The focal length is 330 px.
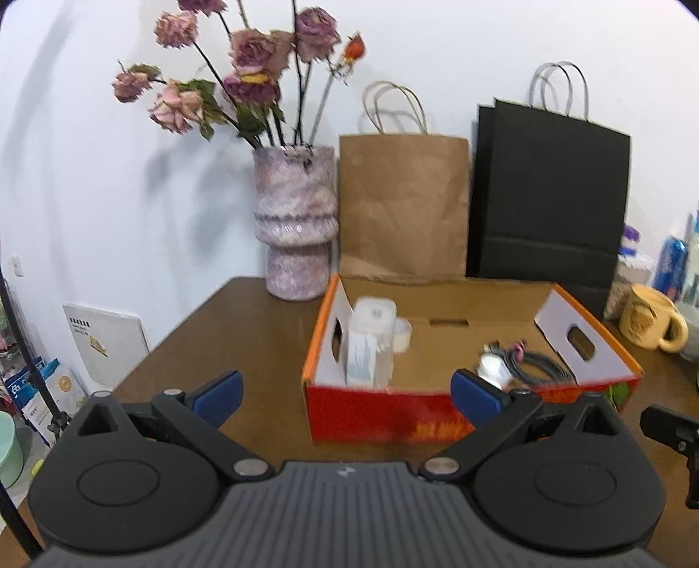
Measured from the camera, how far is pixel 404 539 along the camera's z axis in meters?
0.040

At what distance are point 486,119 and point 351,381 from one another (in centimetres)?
42.1

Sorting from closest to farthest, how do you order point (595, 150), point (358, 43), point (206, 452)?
point (206, 452), point (358, 43), point (595, 150)

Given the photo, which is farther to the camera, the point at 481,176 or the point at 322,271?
the point at 322,271

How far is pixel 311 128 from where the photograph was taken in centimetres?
51.0

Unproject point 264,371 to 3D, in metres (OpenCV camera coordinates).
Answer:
(-0.095, 0.090, 0.355)

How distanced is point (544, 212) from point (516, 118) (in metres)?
0.141

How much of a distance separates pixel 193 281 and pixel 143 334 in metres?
0.281

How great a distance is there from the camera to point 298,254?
491 mm

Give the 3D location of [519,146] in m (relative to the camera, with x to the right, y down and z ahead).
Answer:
(0.238, -0.202, 0.375)

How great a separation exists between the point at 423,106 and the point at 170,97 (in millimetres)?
386

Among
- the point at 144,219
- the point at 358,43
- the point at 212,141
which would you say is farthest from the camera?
the point at 144,219

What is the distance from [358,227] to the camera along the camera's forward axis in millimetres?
516

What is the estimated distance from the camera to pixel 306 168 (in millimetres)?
427

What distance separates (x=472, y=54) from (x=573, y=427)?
0.574m

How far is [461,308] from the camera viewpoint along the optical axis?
444 mm

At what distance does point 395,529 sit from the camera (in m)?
0.043

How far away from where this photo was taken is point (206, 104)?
0.371 meters

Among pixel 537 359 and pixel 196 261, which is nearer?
pixel 537 359

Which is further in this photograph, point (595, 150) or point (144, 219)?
point (144, 219)

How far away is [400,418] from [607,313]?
0.476 metres

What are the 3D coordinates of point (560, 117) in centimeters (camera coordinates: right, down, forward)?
(30.5, -25.0, 34.5)

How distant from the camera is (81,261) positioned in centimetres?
71.6
